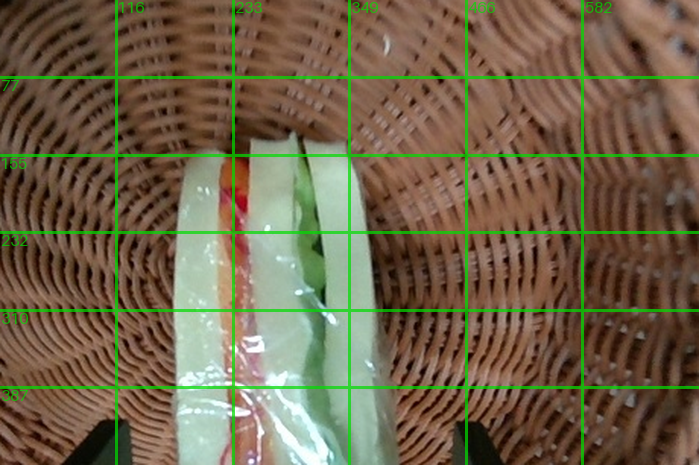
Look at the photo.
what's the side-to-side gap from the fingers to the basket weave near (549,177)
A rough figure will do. right by 3 inches
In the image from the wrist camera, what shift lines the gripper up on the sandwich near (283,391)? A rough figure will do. left by 0 inches, then up by 1 inch
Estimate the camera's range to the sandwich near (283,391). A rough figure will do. around 5 inches
